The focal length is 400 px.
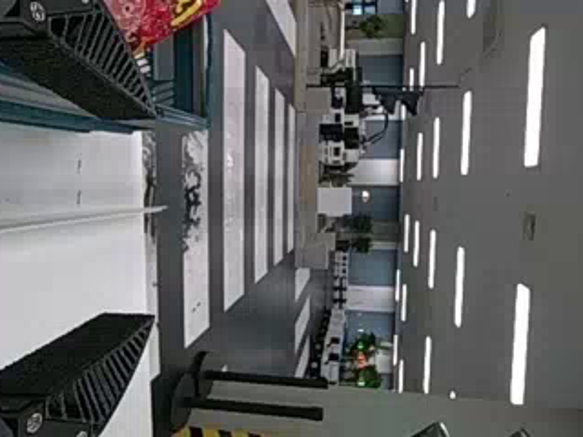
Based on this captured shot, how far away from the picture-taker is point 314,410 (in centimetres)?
225.8

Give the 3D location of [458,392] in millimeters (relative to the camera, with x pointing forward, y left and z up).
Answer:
(6022, -2559, -2675)

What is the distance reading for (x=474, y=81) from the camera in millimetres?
5675

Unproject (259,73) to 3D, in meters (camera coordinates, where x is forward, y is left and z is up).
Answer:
(4.090, 0.329, 1.505)

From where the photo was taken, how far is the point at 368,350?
10290 mm

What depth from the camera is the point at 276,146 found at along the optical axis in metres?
4.985

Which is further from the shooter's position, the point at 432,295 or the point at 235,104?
the point at 432,295

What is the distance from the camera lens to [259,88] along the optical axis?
4.107 m

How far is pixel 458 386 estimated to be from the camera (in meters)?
6.035

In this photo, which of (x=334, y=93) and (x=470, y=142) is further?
(x=334, y=93)

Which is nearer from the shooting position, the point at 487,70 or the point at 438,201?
the point at 487,70

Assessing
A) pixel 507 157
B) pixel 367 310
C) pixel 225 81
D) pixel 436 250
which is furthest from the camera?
pixel 367 310

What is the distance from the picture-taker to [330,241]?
8448 mm

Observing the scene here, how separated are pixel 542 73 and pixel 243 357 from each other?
12.614 ft

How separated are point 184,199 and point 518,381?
362.6 centimetres

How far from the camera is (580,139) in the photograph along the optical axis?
2934 mm

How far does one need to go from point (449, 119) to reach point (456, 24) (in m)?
1.610

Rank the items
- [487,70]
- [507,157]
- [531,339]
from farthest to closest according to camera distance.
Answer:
[487,70]
[507,157]
[531,339]

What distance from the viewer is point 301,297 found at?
761.5 cm

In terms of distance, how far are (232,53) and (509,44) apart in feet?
10.658

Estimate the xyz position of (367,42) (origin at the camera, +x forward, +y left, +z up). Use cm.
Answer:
(1346.5, -259.7, 604.1)

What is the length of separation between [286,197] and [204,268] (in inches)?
124.53

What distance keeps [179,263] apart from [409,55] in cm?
1217.0
